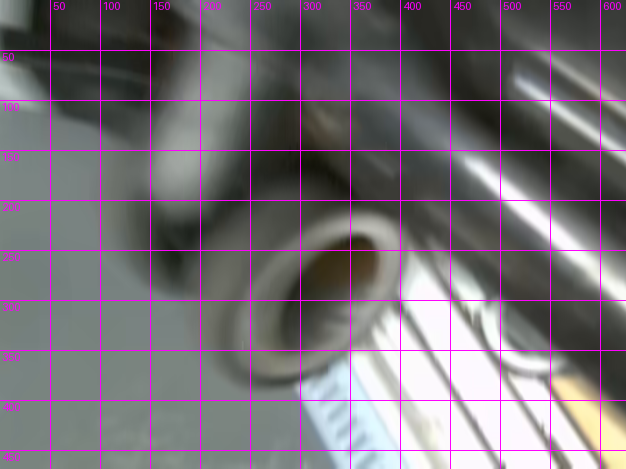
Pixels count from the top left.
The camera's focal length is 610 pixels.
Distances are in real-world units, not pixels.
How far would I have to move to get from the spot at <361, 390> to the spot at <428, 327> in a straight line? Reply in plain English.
Approximately 2.2 inches.
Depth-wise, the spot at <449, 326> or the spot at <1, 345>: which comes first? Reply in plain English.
The spot at <449, 326>, it seems.
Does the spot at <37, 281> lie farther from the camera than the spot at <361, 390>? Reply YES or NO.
YES.
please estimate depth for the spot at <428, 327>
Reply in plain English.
Depth: 13.1 inches.
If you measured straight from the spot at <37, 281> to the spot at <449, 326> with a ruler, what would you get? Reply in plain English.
Straight line: 14.8 inches.
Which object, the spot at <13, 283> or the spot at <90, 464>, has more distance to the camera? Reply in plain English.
The spot at <13, 283>, by depth.
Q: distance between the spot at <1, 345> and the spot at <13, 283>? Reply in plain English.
Straight line: 1.9 inches.
